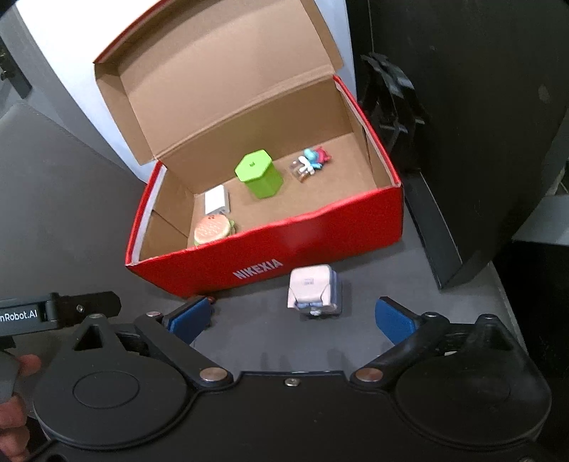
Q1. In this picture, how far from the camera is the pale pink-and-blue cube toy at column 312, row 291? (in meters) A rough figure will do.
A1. The camera is 0.23 meters from the pale pink-and-blue cube toy at column 312, row 291.

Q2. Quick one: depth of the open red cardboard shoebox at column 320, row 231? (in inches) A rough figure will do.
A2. The open red cardboard shoebox at column 320, row 231 sits about 9 inches away.

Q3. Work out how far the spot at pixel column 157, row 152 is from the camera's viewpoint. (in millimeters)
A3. About 367 millimeters.

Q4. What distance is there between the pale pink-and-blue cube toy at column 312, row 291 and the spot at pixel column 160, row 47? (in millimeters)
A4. Around 393 millimeters.

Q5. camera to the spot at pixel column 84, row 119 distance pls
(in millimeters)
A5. 369 millimeters from the camera.

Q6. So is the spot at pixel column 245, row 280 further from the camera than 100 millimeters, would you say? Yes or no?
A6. Yes

